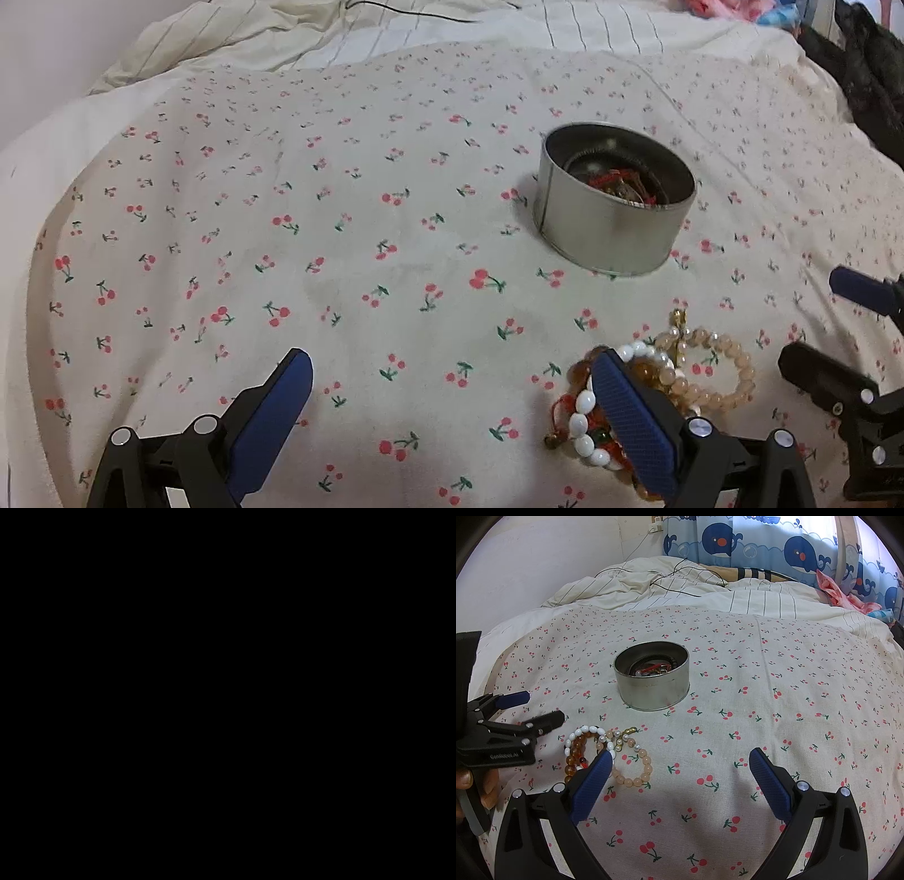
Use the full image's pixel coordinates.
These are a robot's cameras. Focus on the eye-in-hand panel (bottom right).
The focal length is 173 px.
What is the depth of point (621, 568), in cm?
59.7
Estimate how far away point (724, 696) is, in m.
0.20
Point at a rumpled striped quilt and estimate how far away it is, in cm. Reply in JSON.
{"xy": [680, 592], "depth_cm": 54.0}
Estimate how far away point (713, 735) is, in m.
0.16
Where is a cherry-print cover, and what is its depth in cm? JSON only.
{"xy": [764, 712], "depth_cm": 17.0}
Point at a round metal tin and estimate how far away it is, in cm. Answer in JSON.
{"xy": [652, 681], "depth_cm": 17.3}
